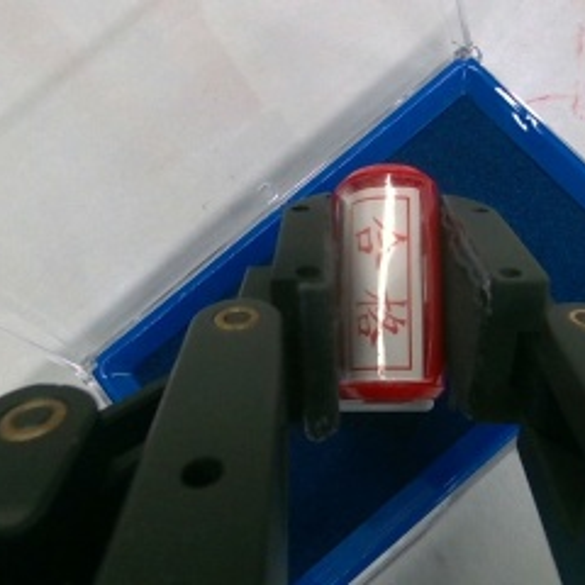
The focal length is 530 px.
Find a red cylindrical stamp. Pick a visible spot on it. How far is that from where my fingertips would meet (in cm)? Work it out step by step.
Where the fingertips would meet: pixel (372, 269), depth: about 10.8 cm
Red cylindrical stamp: pixel (386, 198), depth: about 10.5 cm
Forward = object depth - fingertip depth = 10.5 - 10.8 = -0.3 cm
Right of the fingertips: about 0.3 cm
Down from the fingertips: about -1.4 cm
Distance = sqrt(forward^2 + right^2 + down^2) = sqrt((-0.3)^2 + 0.3^2 + (-1.4)^2) = 1.5 cm
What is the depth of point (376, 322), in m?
0.101
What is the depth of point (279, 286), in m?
0.085
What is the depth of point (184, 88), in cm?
17.0
